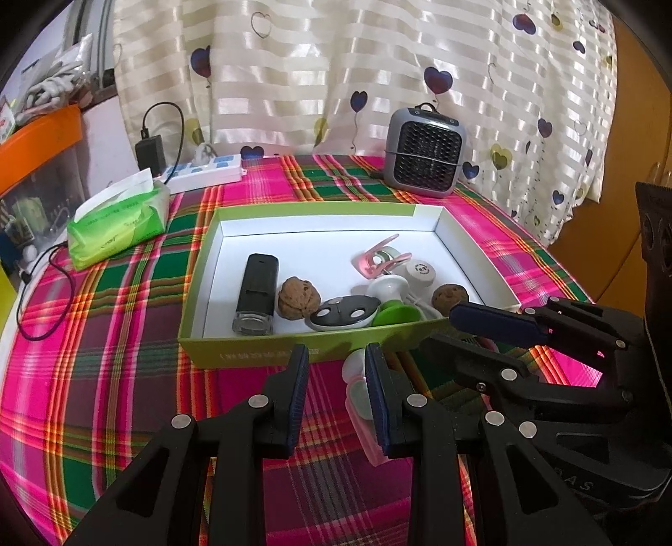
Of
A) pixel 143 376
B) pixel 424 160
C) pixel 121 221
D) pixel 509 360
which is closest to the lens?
pixel 509 360

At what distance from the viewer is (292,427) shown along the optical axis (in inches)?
2.84

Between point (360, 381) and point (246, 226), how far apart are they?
18.4 centimetres

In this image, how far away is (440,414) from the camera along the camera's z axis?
0.070 meters

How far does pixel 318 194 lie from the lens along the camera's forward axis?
0.335 meters

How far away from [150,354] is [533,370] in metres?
0.300

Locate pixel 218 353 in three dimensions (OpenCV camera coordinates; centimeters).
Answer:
(-6.8, 3.9, 13.4)

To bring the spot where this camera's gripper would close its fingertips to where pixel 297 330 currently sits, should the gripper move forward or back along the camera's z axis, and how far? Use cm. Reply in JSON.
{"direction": "forward", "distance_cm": 4.4}

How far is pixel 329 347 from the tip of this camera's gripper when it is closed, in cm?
1.7

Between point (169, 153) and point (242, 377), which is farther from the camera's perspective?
point (169, 153)

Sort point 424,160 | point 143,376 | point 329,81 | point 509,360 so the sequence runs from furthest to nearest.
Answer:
point 329,81, point 424,160, point 143,376, point 509,360

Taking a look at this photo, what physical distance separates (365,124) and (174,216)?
38.8 cm

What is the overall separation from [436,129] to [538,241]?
24.7cm

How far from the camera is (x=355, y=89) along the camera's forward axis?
1.213 ft

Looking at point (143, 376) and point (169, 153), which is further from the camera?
point (169, 153)

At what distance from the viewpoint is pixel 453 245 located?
0.836 feet

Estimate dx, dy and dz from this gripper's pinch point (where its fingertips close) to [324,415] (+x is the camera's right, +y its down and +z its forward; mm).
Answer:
(-7, 41, 6)

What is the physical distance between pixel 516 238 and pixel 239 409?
413mm

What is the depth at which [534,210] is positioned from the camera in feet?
2.250

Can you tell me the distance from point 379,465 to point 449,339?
80mm

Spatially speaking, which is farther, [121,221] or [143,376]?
[121,221]

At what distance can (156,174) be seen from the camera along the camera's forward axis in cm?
31.1

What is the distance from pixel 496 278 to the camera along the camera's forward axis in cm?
19.5

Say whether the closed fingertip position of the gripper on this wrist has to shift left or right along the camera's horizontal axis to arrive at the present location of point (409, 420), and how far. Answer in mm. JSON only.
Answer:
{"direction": "right", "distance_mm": 24}

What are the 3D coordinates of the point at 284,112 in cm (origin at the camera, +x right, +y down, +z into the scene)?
(-9.3, -31.0, 38.5)

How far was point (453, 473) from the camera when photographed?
0.046 m

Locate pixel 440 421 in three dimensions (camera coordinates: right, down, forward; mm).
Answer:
(32, 42, 67)
